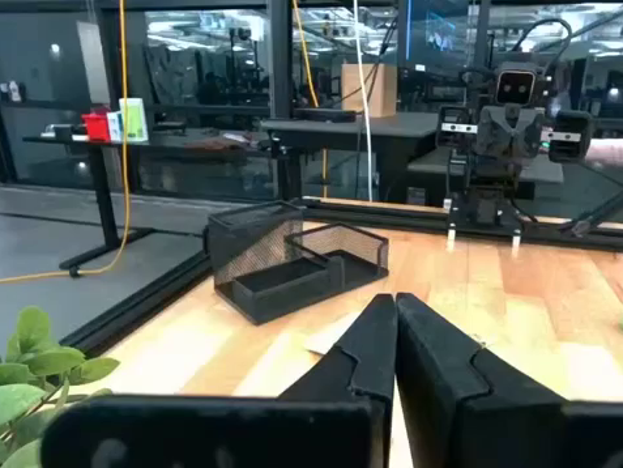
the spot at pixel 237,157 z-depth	2.153 metres
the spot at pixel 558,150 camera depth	0.512 metres
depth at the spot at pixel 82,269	2.695 metres
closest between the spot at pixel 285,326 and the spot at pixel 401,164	the spot at pixel 285,326
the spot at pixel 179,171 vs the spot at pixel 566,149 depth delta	3.407 metres
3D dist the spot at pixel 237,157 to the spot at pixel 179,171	1.942 metres
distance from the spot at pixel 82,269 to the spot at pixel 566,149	2.786 metres
